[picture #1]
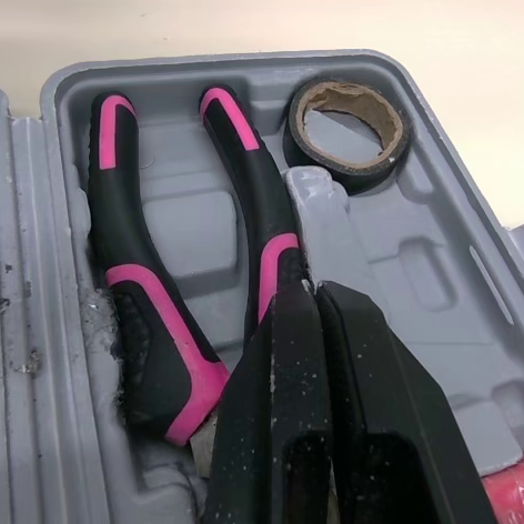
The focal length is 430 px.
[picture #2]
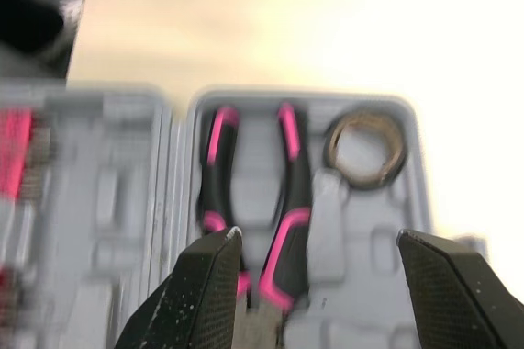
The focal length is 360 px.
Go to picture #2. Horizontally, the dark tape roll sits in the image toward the right.
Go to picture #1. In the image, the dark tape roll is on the right.
